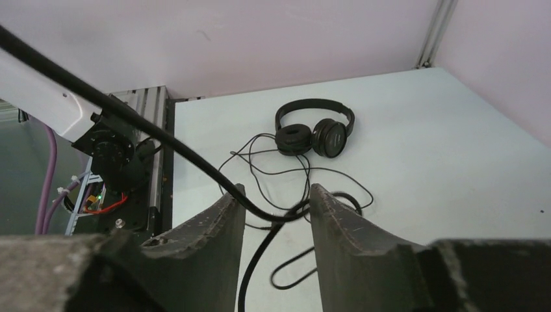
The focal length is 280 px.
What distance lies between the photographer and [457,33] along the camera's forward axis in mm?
697

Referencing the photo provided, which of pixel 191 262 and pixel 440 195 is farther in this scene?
pixel 440 195

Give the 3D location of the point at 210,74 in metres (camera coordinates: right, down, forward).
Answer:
(-0.172, -0.208, 0.708)

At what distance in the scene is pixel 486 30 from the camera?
0.624 m

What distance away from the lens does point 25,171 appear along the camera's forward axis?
0.500 metres

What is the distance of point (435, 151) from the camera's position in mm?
531

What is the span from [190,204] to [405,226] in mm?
336

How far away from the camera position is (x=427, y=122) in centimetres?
59.2

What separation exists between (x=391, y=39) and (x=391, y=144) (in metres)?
0.370

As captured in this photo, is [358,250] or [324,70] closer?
[358,250]

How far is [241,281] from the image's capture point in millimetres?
363

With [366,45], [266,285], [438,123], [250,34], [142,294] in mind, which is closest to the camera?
[142,294]

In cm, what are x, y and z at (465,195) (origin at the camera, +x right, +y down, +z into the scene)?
(31.0, 6.4, 45.7)

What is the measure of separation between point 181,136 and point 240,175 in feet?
0.560

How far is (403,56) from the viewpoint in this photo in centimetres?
79.6

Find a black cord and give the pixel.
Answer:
(195, 162)

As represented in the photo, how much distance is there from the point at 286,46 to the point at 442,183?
472mm

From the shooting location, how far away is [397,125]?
58.4 centimetres
